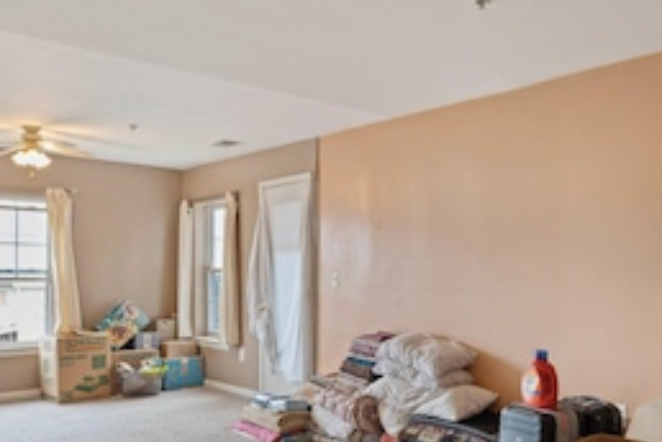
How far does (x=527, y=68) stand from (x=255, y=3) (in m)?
1.57

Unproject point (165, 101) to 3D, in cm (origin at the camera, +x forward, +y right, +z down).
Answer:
(510, -108, -82)

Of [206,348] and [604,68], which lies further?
[206,348]

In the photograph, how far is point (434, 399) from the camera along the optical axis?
13.0ft

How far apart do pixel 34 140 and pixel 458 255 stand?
3876 millimetres

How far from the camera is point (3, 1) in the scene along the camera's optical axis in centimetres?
331

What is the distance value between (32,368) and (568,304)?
5624 millimetres

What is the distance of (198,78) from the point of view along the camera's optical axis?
14.6ft

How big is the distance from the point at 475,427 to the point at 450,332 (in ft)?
2.95

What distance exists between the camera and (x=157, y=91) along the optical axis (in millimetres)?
4836

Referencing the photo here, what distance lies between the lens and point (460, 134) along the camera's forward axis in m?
4.52

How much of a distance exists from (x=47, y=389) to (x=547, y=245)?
532 centimetres

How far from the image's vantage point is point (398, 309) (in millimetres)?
4934

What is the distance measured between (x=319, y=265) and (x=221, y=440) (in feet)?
5.58

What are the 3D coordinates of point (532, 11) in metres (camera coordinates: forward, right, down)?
(2.93, 0.95, -0.96)

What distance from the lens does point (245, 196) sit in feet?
23.0

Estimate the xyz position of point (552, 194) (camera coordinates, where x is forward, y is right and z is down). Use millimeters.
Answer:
(3795, 1388, -163)

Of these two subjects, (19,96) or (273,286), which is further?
(273,286)

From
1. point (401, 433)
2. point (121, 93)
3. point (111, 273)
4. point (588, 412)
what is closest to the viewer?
point (588, 412)

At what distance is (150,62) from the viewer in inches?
164

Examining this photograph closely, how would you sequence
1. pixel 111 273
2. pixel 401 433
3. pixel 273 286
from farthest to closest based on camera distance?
pixel 111 273, pixel 273 286, pixel 401 433

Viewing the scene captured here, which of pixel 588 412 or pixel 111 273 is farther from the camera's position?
pixel 111 273

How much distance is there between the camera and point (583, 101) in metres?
3.66
